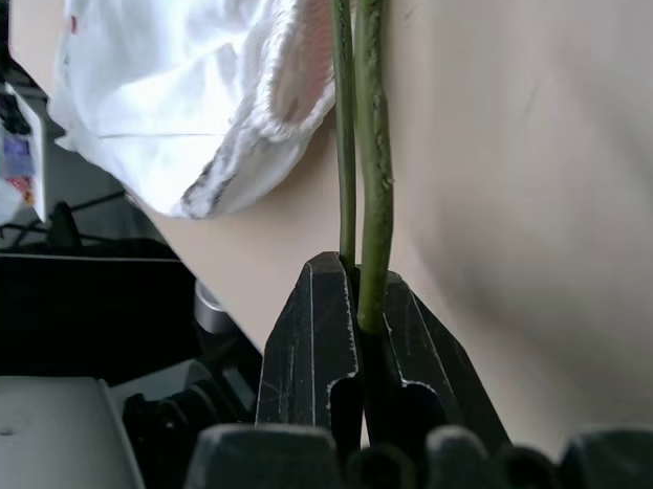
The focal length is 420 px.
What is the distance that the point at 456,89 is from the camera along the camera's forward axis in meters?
0.102

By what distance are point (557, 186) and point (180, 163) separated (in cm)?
15.2

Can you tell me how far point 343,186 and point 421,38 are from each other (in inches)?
1.83

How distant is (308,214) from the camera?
142 mm

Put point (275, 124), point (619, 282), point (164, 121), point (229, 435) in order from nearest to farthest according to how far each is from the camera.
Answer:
point (229, 435), point (619, 282), point (275, 124), point (164, 121)

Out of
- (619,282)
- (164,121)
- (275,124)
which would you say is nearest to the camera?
(619,282)

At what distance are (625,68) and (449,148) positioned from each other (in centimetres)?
3.8

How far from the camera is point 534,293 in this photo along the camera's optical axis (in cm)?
9.7

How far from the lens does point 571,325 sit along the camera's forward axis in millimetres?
93

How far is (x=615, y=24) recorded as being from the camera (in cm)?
8.0

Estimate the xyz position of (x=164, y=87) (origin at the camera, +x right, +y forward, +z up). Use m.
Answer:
(-0.077, 0.194, 0.074)

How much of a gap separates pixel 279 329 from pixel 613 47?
0.272 ft

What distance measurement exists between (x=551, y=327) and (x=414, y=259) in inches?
1.52

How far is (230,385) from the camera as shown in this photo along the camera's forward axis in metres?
0.314

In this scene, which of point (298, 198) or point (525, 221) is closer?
point (525, 221)

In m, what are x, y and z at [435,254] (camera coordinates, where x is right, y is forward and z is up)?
(0.030, 0.114, -0.003)

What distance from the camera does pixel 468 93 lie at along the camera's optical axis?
10.0 cm

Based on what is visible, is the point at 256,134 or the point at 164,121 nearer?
the point at 256,134

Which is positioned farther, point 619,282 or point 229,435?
point 619,282

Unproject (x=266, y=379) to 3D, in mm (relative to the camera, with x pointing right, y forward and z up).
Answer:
(-9, 61, -20)

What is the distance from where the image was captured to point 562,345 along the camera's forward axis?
0.095 m

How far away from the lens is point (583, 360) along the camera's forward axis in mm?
92

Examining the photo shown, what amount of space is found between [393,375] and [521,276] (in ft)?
0.177
